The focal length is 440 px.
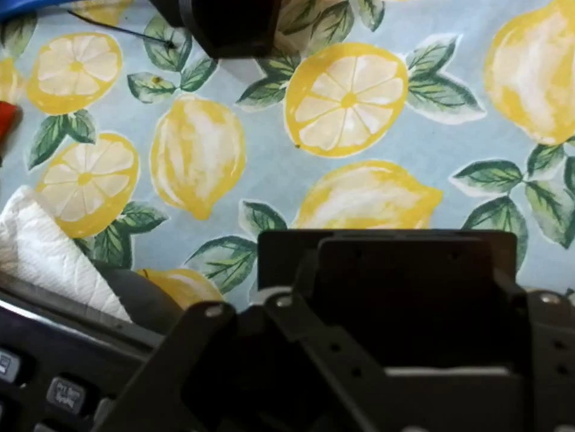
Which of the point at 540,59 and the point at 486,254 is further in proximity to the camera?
the point at 540,59

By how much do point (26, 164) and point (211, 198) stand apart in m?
0.160

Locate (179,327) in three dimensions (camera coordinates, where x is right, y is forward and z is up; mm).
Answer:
(-27, 112, -28)

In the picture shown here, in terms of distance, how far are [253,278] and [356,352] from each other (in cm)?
17.0

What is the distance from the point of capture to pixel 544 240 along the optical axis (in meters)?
0.217

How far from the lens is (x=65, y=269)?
0.590 ft

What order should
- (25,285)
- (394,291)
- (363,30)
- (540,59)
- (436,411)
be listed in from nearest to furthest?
(436,411) → (394,291) → (25,285) → (540,59) → (363,30)

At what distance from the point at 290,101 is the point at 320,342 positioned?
216mm

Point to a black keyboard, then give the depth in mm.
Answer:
[32, 360], 158 mm

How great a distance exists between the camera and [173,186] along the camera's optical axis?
0.969 ft

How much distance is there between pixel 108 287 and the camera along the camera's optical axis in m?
0.176

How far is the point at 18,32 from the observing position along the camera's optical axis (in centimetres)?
38.5

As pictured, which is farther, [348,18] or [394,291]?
[348,18]

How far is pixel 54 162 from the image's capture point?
1.090 ft

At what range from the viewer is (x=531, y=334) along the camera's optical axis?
0.095 metres

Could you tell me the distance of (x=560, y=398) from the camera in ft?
0.242

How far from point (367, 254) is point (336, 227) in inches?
4.43

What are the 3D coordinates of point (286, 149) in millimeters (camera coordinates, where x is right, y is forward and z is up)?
(0, 277, 42)
